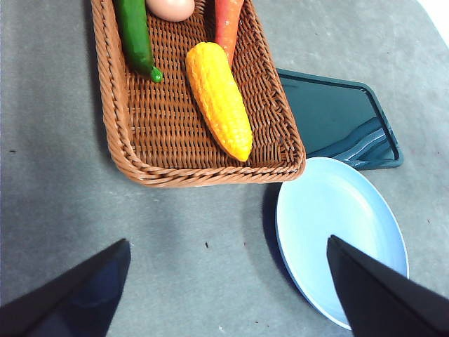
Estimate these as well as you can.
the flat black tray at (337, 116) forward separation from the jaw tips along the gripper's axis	40 centimetres
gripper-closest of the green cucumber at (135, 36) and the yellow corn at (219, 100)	the yellow corn
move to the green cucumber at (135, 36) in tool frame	10 centimetres left / 8 centimetres up / 25 centimetres forward
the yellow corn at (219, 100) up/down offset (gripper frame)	2 centimetres up
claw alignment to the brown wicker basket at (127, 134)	8 centimetres left and 1 centimetre up
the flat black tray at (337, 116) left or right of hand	right
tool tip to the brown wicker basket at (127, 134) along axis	13 centimetres
